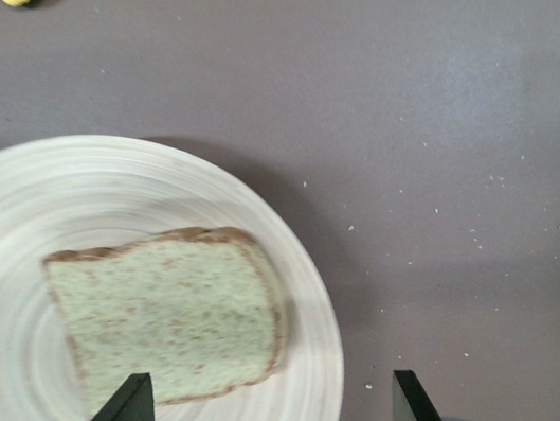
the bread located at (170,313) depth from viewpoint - 9.3 in
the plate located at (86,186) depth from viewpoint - 10.0 in
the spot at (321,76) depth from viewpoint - 10.3 in
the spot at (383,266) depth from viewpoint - 10.9 in
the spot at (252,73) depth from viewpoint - 10.4 in
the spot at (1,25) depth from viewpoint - 10.9 in
